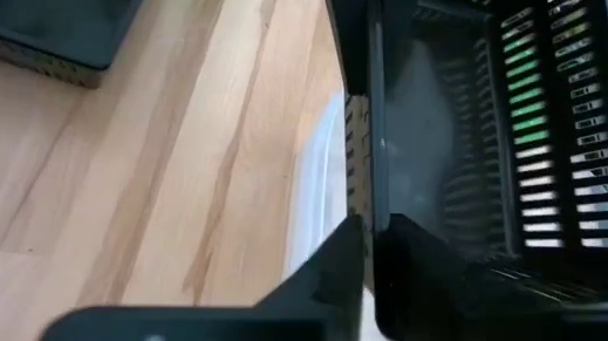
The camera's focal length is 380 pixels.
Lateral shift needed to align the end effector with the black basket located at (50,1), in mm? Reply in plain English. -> To be in line with the black basket located at (50,1), the fingertips should slide 222 mm left.
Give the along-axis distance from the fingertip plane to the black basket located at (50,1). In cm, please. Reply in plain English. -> The approach-axis offset between the TCP and the black basket located at (50,1) is 20.5 cm.
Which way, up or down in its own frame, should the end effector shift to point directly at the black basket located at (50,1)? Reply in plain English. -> In the gripper frame, the vertical direction toward the black basket located at (50,1) is up.
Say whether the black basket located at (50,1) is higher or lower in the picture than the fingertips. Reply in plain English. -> The black basket located at (50,1) is higher in the picture.
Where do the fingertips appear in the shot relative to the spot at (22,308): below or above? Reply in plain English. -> The fingertips appear above the spot at (22,308) in the shot.
